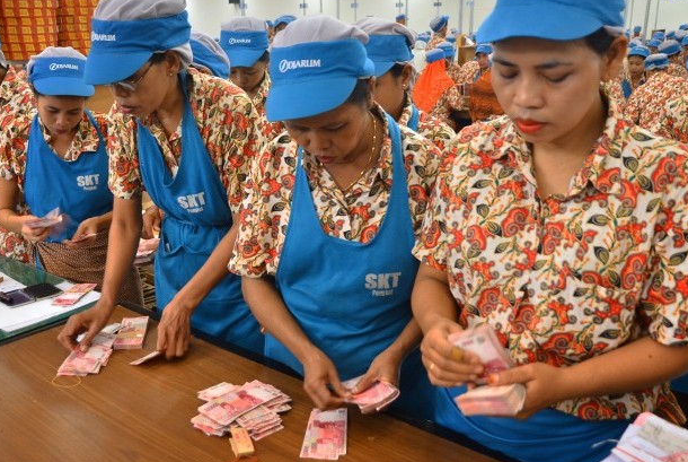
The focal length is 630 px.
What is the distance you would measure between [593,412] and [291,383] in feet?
2.57

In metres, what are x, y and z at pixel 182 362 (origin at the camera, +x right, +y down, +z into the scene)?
(-0.50, 0.40, 1.92)

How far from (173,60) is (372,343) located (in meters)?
1.16

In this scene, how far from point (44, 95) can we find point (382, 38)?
151 cm

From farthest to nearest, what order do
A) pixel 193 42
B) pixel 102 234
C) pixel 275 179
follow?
pixel 193 42
pixel 102 234
pixel 275 179

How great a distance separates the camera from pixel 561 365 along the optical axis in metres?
1.35

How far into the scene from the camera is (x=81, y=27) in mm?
6015

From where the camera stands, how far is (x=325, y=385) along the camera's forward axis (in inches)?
63.6

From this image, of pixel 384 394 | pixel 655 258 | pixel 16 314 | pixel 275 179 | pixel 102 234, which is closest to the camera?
pixel 655 258

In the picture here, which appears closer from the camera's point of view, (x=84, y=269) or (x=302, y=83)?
(x=302, y=83)

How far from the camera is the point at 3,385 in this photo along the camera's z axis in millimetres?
1793

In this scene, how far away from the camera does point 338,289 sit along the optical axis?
1740 millimetres

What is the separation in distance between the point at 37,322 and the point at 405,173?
4.67ft

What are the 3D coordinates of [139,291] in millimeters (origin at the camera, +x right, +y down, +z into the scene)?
(-1026, 306, 3147)

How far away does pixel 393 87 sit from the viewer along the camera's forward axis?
2936 millimetres

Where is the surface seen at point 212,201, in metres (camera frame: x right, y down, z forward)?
(-0.48, -0.11, 2.29)

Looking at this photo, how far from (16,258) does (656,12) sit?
66.0ft

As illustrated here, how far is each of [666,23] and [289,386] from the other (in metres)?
21.8

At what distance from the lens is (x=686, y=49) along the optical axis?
899 cm

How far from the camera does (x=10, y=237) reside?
10.9 feet

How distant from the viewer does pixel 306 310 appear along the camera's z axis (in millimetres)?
1819

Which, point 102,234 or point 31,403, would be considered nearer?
point 31,403
